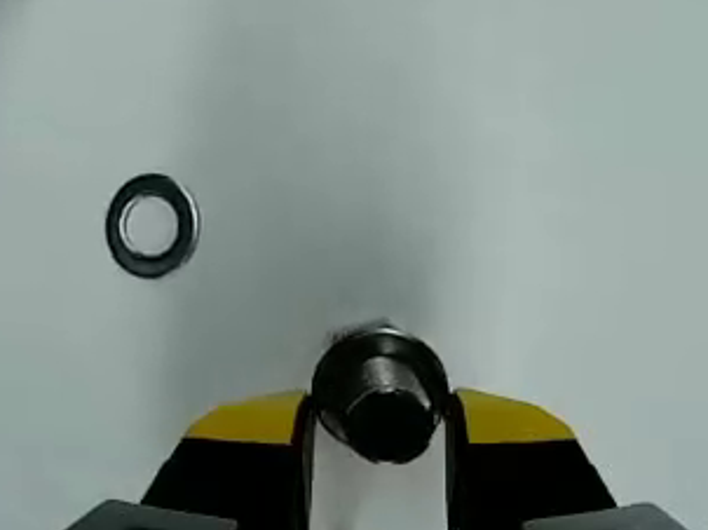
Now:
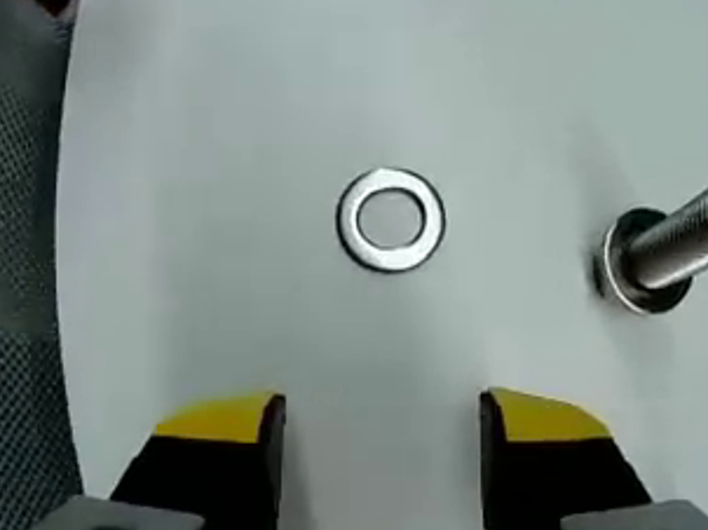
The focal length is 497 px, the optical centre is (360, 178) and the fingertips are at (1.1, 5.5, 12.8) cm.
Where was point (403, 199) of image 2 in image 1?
[165, 205]
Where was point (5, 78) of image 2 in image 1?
out of view
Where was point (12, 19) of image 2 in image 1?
out of view
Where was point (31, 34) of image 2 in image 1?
out of view
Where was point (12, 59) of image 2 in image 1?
out of view
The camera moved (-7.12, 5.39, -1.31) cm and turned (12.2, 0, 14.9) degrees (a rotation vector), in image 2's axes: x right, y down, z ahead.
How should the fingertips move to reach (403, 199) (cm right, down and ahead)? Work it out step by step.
Same point in image 1: (165, 205)
Lens distortion: small
With the camera's turn undone = (165, 205) rotated by (-12.2, 0, -14.9) degrees = (184, 365)
Parallax in x = 184 - 403 = -219 px
Pixels from centre = 184 - 360 = -176 px
Depth = (focal length × move right - pixels from centre × move ahead) / parallax = (497 × (-7.12) - (-176) × (-1.31)) / (-219) = (-3538.64 - 230.56) / (-219) = -3769.2 / (-219) = 17.2 cm
Right of the camera = (x - centre x) × depth / focal length = (403 - 360) × 17.2 / 497 = 1.5 cm
Down from the camera = (y - centre y) × depth / focal length = (199 - 178) × 17.2 / 497 = 0.7 cm
From the fingertips = (right, down, depth) - fingertips = (1.5, 0.7, 17.2) - (1.1, 5.5, 12.8) = (0.4, -4.8, 4.4) cm
Between the fingers? no
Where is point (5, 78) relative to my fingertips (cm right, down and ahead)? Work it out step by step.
Same point in image 1: out of view, so can't triangulate
Depth ≈ 18.7 cm
Right of the camera ≈ -16.8 cm
Down from the camera ≈ -4.7 cm
From the fingertips = (right, down, depth) - fingertips = (-16.8, -4.7, 18.7) - (1.1, 5.5, 12.8) = (-17.9, -10.2, 5.9) cm
Between the fingers? no
